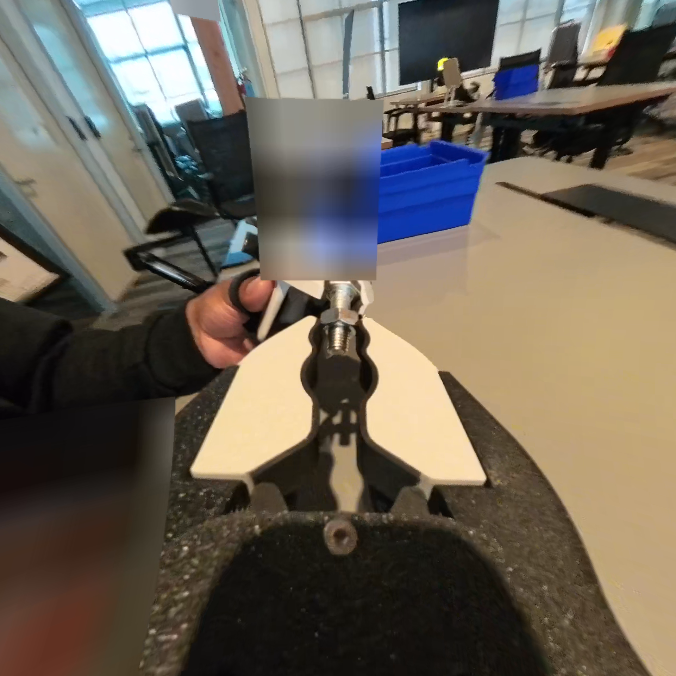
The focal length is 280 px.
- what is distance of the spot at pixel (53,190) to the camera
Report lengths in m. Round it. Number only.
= 2.03
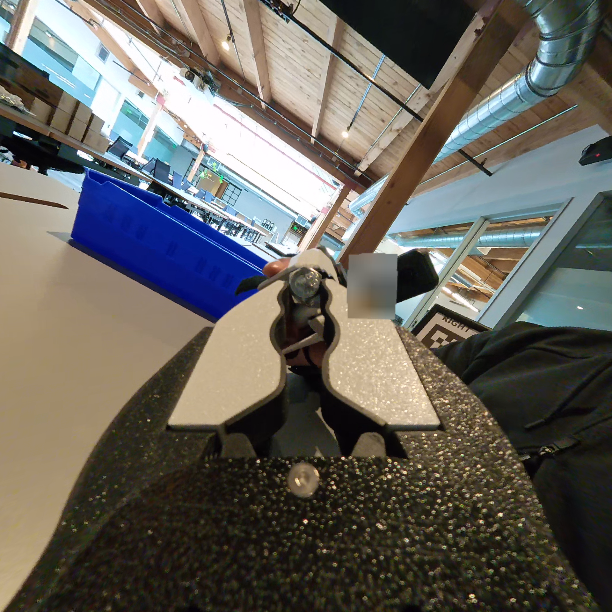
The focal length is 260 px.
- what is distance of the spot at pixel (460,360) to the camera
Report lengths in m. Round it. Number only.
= 0.43
